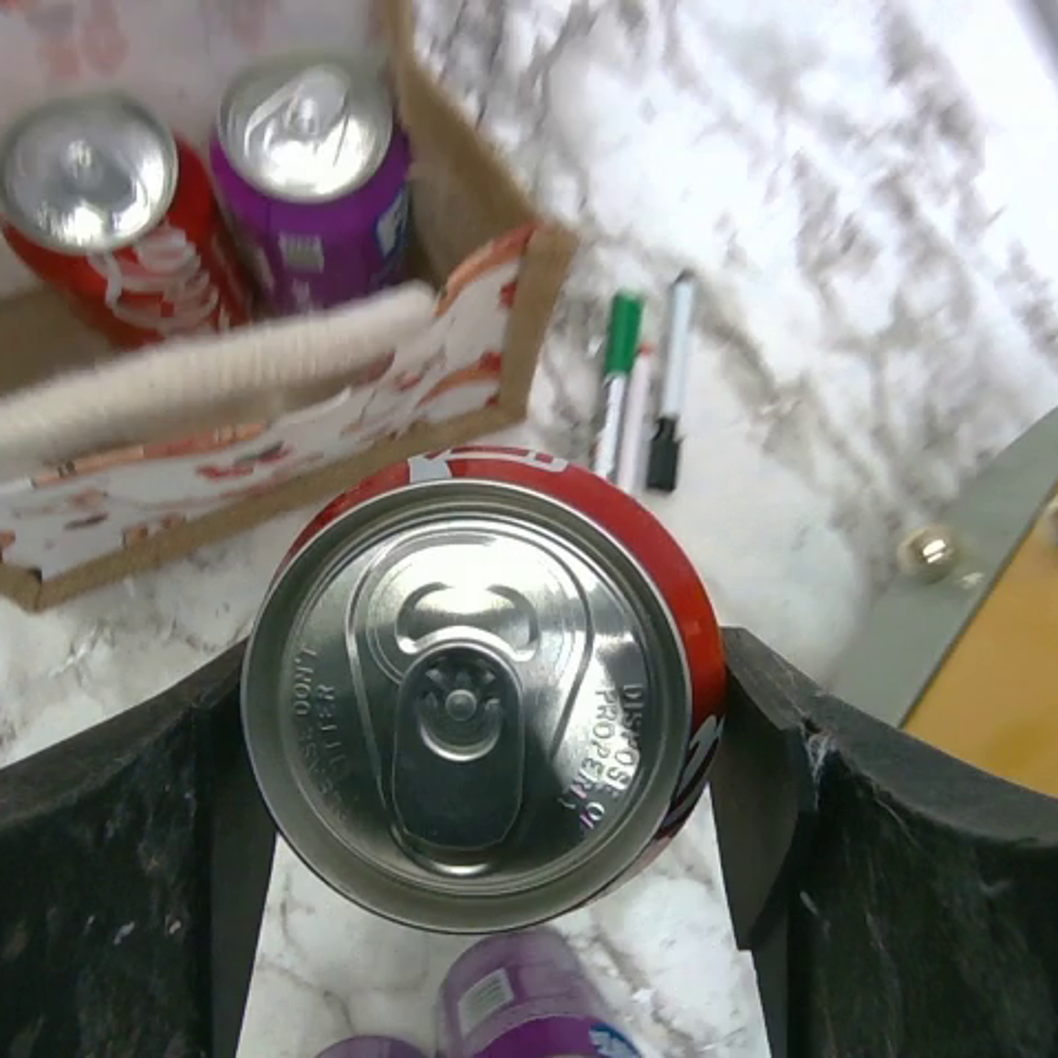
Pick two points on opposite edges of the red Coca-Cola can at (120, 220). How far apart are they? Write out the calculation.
Physical size: about 6.0 cm
Opposite edges: (20, 256), (209, 190)
Apparent size = sqrt((209 - 20)^2 + (256 - 190)^2) = 200 px
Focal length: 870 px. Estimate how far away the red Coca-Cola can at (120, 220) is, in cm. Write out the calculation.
Distance = focal length * physical size / apparent size = 870 * 6.0 / 200 = 26.1 cm
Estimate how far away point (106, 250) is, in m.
0.257
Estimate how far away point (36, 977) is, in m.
0.065
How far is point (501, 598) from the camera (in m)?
0.103
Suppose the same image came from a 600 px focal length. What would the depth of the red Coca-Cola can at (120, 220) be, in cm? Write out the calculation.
Distance = focal length * physical size / apparent size = 600 * 6.0 / 200 = 18.0 cm
